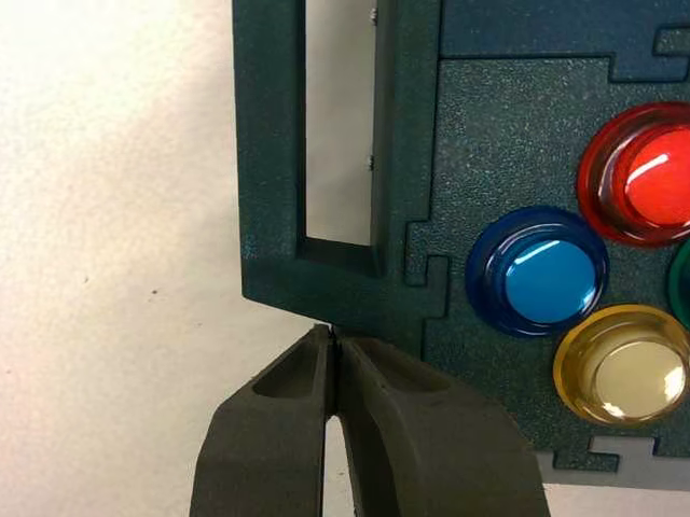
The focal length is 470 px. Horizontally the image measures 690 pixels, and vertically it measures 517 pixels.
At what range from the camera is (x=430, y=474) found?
0.231ft

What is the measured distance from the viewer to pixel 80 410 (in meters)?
0.22

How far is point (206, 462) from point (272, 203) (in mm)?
63

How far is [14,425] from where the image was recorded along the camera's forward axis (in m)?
0.22

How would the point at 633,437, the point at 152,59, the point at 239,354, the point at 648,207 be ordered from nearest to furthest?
the point at 648,207 → the point at 633,437 → the point at 152,59 → the point at 239,354

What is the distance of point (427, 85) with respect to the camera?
106mm

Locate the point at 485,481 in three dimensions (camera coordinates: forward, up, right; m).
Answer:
(0.071, -0.033, 0.021)

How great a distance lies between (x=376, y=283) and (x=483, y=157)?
38 mm

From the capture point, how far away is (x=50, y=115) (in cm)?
18.5

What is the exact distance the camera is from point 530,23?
0.10 meters

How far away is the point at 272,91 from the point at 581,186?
0.238 ft

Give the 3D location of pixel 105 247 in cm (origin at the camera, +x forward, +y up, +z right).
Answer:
(20.0, 0.5, -10.7)

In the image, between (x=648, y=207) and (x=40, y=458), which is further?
(x=40, y=458)

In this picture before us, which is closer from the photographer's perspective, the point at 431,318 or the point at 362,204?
the point at 431,318

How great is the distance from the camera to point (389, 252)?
0.11m

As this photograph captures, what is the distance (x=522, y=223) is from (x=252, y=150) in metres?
0.06

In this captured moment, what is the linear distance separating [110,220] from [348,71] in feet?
0.39

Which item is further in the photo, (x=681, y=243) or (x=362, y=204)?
(x=362, y=204)

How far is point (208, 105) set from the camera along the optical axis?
0.608ft

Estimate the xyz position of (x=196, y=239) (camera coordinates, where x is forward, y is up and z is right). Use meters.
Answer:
(0.199, 0.008, -0.065)

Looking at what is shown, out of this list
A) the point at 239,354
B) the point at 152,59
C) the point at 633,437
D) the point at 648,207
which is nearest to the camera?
the point at 648,207

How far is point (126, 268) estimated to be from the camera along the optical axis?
7.96 inches

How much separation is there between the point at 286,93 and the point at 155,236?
0.389 ft
